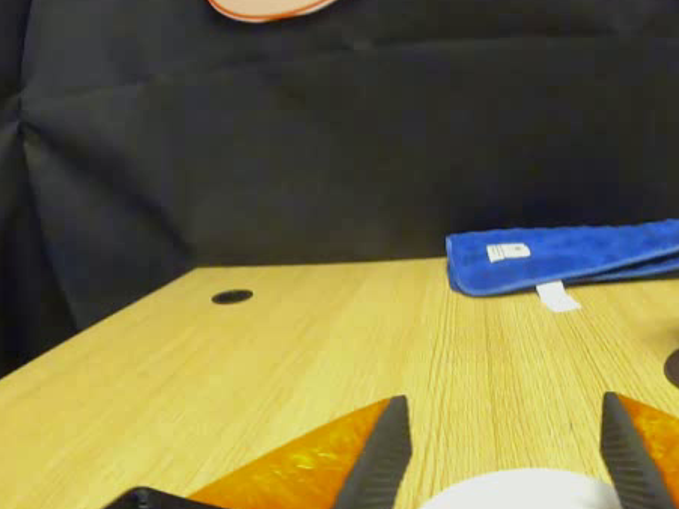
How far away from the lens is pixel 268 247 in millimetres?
737

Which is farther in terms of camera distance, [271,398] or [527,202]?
[527,202]

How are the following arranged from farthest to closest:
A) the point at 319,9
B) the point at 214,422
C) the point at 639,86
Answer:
the point at 319,9 → the point at 639,86 → the point at 214,422

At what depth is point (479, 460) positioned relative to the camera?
0.841 ft

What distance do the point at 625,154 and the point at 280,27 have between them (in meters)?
0.503

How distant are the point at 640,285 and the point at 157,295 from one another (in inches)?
24.65

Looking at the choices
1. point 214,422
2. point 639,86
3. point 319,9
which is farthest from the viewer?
point 319,9

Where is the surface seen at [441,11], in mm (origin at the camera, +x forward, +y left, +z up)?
(526, -110, 346)

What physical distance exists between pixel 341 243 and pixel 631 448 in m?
0.613

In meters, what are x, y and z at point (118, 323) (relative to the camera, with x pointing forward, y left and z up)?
(0.552, 0.282, -0.099)

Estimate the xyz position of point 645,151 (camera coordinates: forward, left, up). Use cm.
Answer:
(50.9, -38.4, 14.8)

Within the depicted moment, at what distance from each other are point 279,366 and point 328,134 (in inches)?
14.38

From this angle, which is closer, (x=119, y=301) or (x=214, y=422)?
(x=214, y=422)

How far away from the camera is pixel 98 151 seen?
675 mm

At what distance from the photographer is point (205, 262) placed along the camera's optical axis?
0.772 metres

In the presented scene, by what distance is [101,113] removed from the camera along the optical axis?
2.154 ft

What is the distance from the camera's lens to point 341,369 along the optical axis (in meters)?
0.405

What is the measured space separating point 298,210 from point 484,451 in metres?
0.501

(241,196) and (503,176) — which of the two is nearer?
(503,176)

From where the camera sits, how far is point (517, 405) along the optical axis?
11.99 inches

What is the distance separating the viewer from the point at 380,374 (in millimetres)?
389

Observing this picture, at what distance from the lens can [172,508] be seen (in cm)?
8.7

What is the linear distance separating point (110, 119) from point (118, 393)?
482 mm
